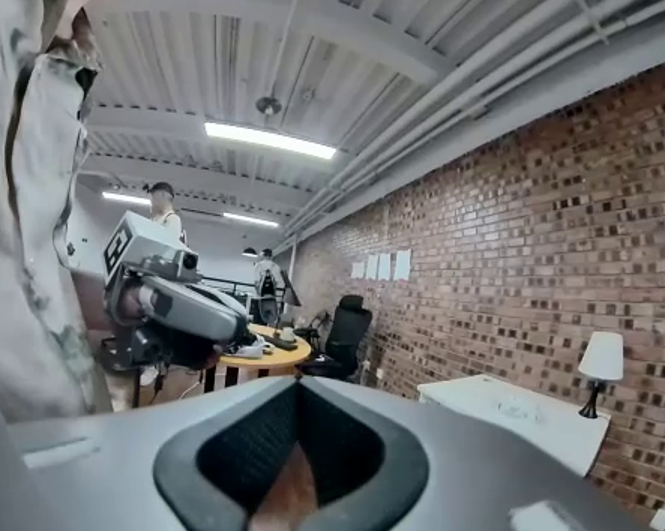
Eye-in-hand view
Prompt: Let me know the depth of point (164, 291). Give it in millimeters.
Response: 151 mm

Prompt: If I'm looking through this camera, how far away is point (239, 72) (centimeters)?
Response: 155.0 cm

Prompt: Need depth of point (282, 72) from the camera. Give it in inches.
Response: 62.1 in

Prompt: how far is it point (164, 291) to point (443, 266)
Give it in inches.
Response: 72.8 in

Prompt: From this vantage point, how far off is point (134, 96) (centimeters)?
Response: 158.5 cm

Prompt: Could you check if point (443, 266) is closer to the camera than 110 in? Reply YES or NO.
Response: YES

